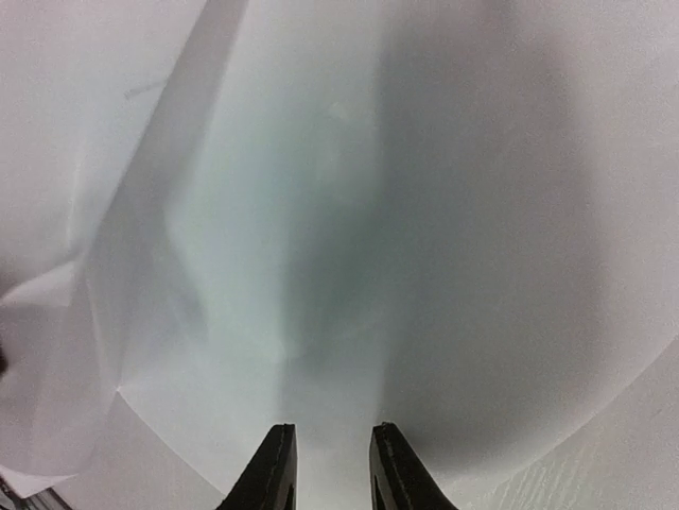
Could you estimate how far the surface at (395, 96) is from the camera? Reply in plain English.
The depth is 11.8 cm.
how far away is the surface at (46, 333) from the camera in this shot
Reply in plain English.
Somewhere near 20.1 cm.
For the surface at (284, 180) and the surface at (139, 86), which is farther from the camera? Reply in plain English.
The surface at (139, 86) is farther.
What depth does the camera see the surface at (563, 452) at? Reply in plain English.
Estimated at 9.8 cm.
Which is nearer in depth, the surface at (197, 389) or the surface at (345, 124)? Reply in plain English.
the surface at (345, 124)
